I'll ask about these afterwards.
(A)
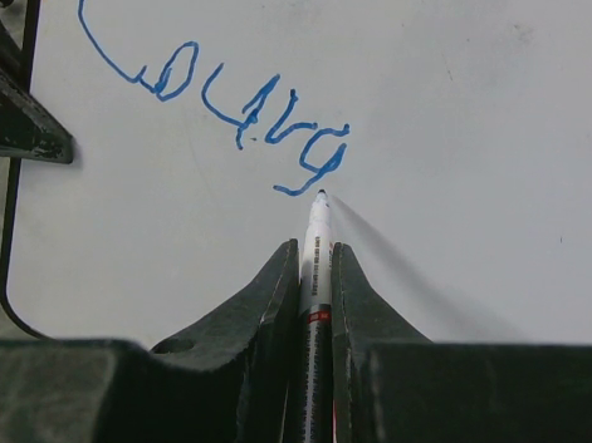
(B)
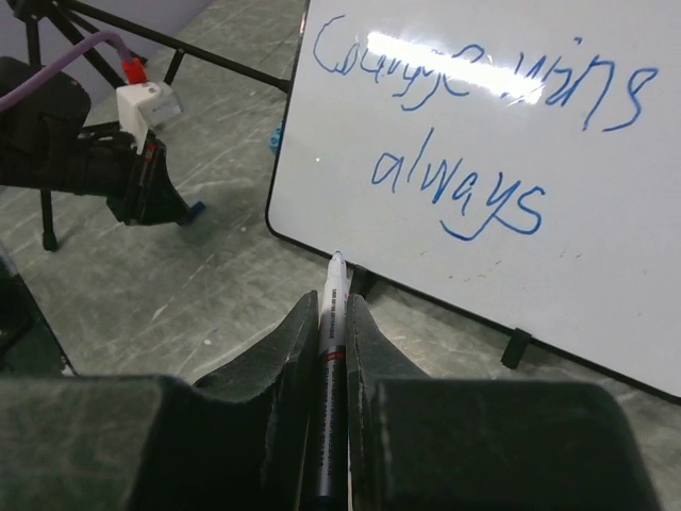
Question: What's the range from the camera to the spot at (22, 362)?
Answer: about 20.4in

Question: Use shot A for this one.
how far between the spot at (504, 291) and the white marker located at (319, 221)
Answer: about 3.7in

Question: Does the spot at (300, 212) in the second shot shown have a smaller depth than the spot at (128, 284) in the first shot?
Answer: no

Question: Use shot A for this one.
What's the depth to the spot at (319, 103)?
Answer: about 7.8in

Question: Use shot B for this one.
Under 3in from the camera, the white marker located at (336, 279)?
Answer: no

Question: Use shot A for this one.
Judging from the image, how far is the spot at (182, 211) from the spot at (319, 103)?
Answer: about 3.5in

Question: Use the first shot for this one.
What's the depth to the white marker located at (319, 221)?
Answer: about 6.9in

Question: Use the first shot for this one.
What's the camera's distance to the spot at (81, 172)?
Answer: about 9.8in

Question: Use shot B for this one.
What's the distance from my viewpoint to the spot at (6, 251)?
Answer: about 25.7in

